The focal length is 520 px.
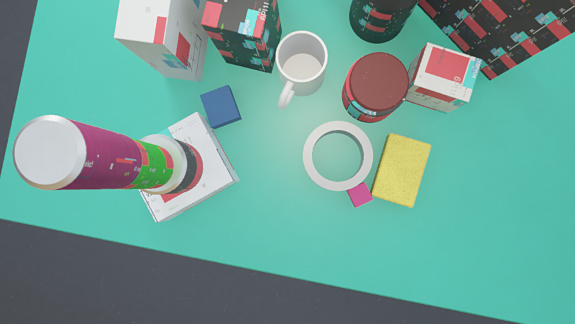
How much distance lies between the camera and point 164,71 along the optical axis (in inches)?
30.26

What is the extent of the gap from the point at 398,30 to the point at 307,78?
0.503ft

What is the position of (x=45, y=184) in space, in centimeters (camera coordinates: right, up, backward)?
(-16.9, -1.5, -36.2)

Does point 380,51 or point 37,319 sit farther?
point 37,319

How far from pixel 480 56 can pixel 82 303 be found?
4.050ft

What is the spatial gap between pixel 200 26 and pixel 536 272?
62.2 cm

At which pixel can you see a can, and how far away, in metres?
(74, 155), 0.362 metres

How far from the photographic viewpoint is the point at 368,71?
0.696 metres

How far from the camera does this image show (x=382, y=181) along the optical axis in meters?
0.771

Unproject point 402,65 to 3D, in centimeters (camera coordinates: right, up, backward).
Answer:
(15.4, 12.9, -69.4)

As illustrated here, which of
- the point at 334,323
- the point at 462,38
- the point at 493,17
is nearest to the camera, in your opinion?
the point at 493,17

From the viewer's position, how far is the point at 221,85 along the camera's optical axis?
81.8 centimetres

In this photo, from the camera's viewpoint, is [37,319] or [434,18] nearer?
[434,18]

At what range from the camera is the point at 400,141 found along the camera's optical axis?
0.773 meters

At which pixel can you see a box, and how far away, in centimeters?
(441, 78), 69.1 centimeters

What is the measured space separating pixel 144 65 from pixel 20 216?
30.8 cm

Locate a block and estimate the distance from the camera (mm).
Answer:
(221, 107), 787 mm

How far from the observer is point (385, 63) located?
695 mm

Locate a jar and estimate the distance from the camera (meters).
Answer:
[375, 87], 0.694 meters

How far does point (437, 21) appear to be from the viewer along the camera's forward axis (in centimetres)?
79.5

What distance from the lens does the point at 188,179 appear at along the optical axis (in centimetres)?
66.4
